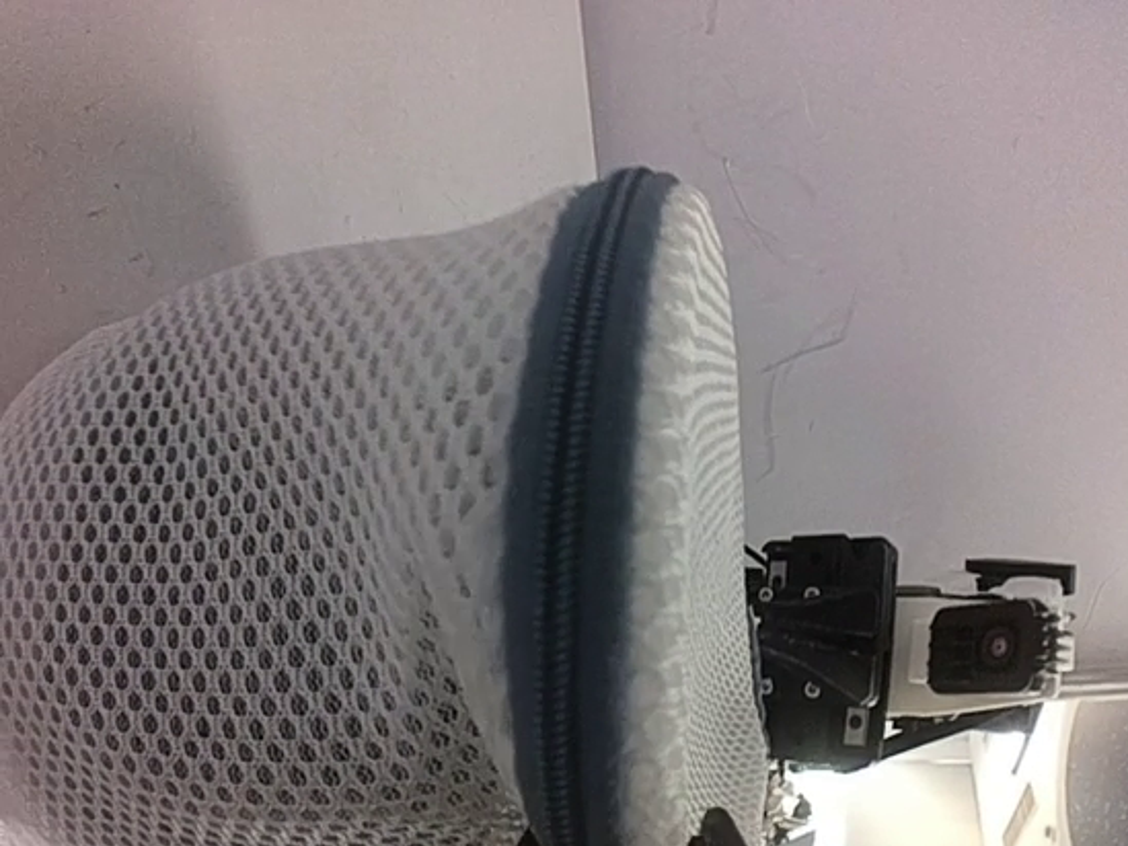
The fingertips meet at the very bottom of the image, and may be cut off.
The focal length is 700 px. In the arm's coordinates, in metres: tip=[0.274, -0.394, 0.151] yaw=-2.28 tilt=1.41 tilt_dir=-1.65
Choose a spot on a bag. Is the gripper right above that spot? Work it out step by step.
Bag: at (372, 536)
Spot straight below the gripper: (54, 718)
Gap right in the image ~ -0.028 m (measured in the arm's xy plane; from this camera angle, the point appears right of the landing spot)
Gap up in the image ~ 0.043 m
Image right, in the arm's axes = (cos(yaw), sin(yaw)) = (cos(-2.28), sin(-2.28)) = (-0.651, -0.759)
Image up, in the arm's axes = (-sin(yaw), cos(yaw)) = (0.759, -0.651)
Move = gap right * image right + gap up * image up = -0.028 * (-0.651, -0.759) + 0.043 * (0.759, -0.651) = (0.051, -0.007) m
New position = tip + move = (0.274, -0.394) + (0.051, -0.007) = (0.325, -0.401) m
Length of the move = sqrt(0.051**2 + (-0.007)**2) = 0.051 m
Lined up (within 0.02 m)? 0.051 >= 0.02, so no
